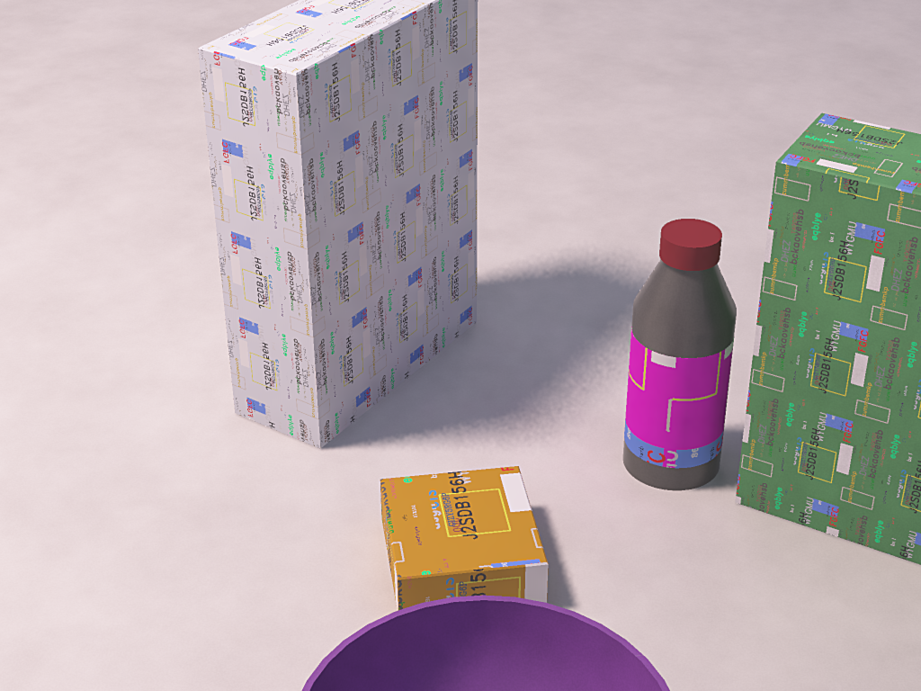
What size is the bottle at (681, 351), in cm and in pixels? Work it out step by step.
Real span ≈ 14.6 cm
Endpoints: (671, 490), (691, 219)
Span in the image = √((691 - 671)² + (490 - 219)²) = 272 px
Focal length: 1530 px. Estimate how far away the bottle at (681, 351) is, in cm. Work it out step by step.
Distance from the camera = focal length × real span / span in the image = 1530 × 14.6 / 272 = 82.1 cm
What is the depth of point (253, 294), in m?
0.811
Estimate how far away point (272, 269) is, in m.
0.793
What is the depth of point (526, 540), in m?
0.732
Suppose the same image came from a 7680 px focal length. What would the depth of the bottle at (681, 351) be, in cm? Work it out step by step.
Distance from the camera = focal length × real span / span in the image = 7680 × 14.6 / 272 = 412.2 cm
